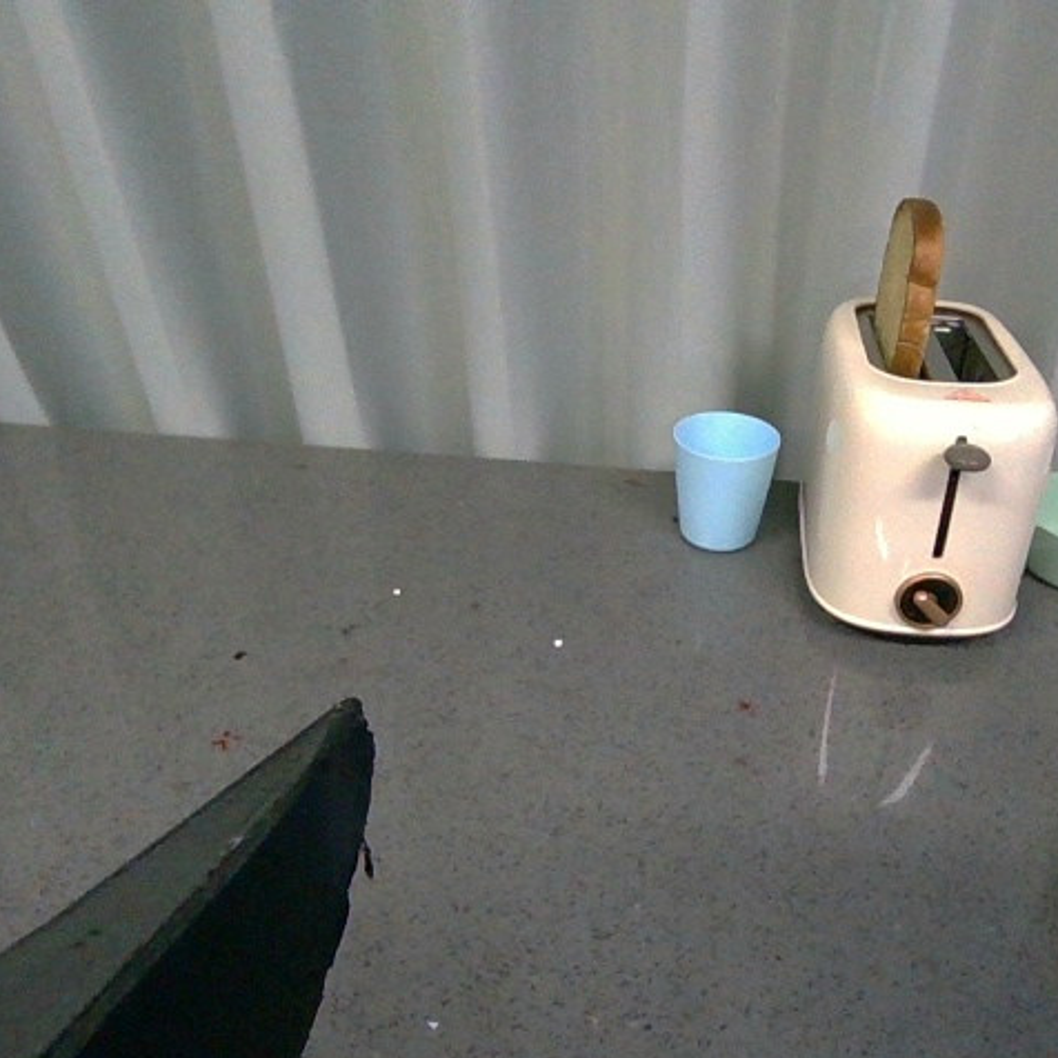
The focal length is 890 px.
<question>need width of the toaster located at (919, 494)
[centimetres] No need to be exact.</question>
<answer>approx. 13 cm</answer>
